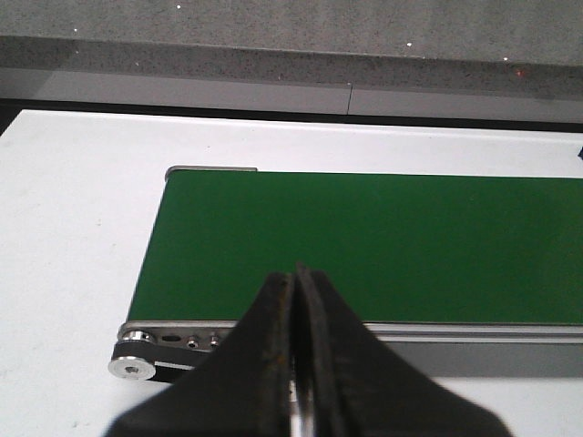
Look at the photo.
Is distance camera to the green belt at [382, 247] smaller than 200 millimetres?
No

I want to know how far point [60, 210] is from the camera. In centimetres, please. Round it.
44 centimetres

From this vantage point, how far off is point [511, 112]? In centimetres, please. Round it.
58 centimetres

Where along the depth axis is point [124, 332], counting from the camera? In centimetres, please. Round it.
28 centimetres

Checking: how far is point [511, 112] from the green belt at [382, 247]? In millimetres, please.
353 millimetres

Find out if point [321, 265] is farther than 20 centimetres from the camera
Yes

